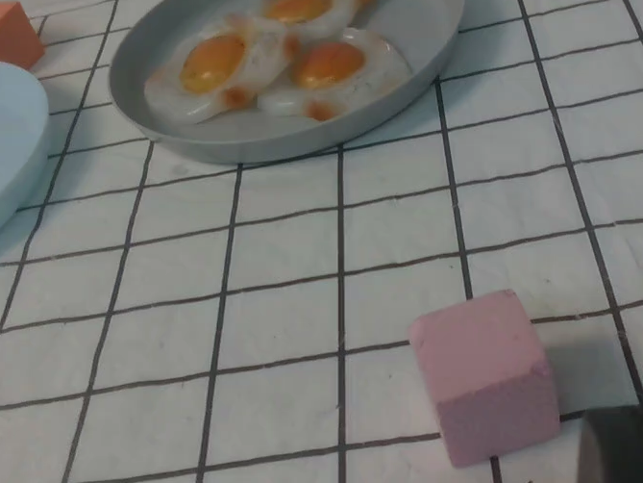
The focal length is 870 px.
The pink cube at (x=486, y=376) is it farther from camera than the spot at pixel (x=271, y=250)? Answer yes or no.
=> No
Between the spot at pixel (x=331, y=50) and the spot at pixel (x=553, y=424), which is further from where the shot was taken?
=> The spot at pixel (x=331, y=50), by depth.
What's the depth to the spot at pixel (x=586, y=33)?
=> That's 0.411 metres.
camera to the spot at pixel (x=491, y=217) distance pls
=> That's 0.339 metres.
Let me know the depth of the spot at pixel (x=243, y=344).
=> About 0.324 metres from the camera.
From where this photo was taken, how far away is the spot at pixel (x=34, y=339)?
=> Roughly 0.356 metres from the viewpoint.
